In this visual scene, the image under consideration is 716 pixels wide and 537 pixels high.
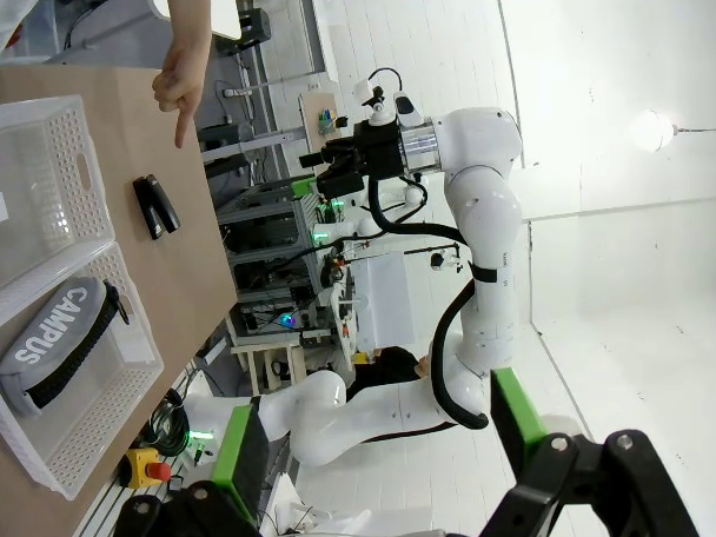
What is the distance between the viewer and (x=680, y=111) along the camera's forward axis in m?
3.269

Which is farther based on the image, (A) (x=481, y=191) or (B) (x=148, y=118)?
(B) (x=148, y=118)

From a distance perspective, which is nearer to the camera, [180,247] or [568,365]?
[180,247]

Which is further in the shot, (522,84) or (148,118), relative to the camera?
(522,84)

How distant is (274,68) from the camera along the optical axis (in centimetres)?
367.8

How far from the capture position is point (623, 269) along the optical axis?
4.034 m

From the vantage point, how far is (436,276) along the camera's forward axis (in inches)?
153.72

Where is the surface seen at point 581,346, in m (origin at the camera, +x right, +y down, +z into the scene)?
(2.206, 0.771, 3.795)

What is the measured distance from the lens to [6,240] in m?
0.396

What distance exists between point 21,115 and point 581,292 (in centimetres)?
477.8

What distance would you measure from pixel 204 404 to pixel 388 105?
2.559 feet

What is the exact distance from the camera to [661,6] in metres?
2.880

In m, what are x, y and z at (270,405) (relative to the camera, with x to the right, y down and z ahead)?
(-0.194, 0.301, 0.897)

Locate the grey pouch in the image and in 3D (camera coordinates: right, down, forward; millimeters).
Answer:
(55, 338), at (-363, 83, 420)

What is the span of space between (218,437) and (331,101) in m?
2.509

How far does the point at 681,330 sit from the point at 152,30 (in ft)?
16.942

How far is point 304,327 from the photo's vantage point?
2.938 m

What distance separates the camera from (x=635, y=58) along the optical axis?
3159mm
